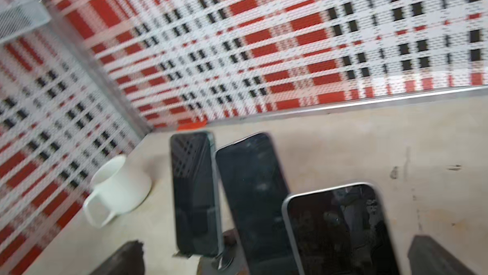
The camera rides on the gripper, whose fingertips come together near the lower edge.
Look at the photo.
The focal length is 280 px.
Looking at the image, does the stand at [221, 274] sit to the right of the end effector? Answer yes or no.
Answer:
No
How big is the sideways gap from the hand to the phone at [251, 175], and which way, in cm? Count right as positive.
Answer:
-2.7
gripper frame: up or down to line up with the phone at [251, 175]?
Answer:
down
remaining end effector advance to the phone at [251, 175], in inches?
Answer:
6.9
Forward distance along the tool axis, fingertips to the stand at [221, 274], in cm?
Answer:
18.1
